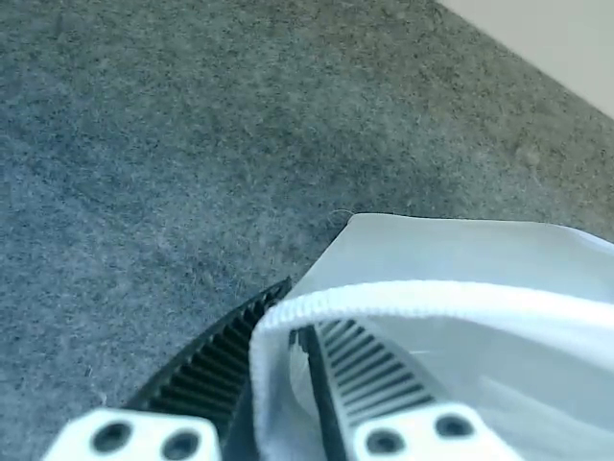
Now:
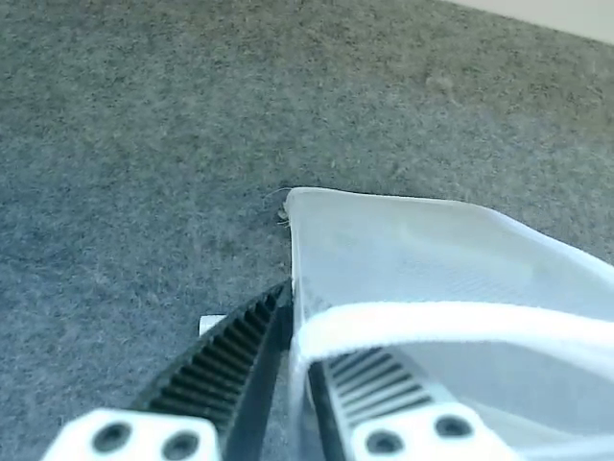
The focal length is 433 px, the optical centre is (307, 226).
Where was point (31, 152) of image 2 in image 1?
[130, 96]
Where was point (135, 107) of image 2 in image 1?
[240, 85]
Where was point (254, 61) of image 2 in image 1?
[363, 78]
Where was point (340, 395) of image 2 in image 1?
on the gripper
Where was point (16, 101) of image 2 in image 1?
[129, 41]
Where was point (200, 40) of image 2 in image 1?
[317, 40]
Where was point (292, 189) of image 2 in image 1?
[361, 213]
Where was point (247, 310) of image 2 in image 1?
on the gripper
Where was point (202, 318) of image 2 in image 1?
hidden
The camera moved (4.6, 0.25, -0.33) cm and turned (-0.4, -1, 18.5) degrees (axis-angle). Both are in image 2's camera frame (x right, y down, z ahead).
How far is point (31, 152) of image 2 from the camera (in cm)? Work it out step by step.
Same point in image 1: (130, 96)
Lens distortion: small
Without the rotation = (130, 96) rotated by (0.4, 1, -18.5) degrees = (106, 155)
Parallax in x = 106 - 31 = 75 px
Pixels from centre = 106 - 307 = -201 px
Depth = (focal length * move right - pixels from centre * move ahead) / parallax = (433 * 4.6 - (-201) * (-0.33)) / 75 = (1991.8 - 66.33) / 75 = 1925.47 / 75 = 25.7 cm
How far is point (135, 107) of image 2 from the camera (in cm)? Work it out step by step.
Same point in image 1: (240, 85)
Lens distortion: small
Without the rotation = (240, 85) rotated by (0.4, 1, -18.5) degrees = (206, 110)
Parallax in x = 206 - 135 = 71 px
Pixels from centre = 206 - 307 = -101 px
Depth = (focal length * move right - pixels from centre * move ahead) / parallax = (433 * 4.6 - (-101) * (-0.33)) / 71 = (1991.8 - 33.33) / 71 = 1958.47 / 71 = 27.6 cm
